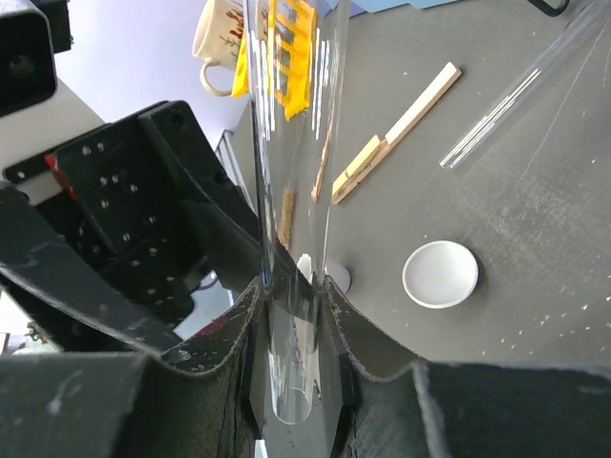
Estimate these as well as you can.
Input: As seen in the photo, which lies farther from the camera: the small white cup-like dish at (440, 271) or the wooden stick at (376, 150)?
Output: the wooden stick
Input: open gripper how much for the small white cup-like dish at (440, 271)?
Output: 5.2 cm
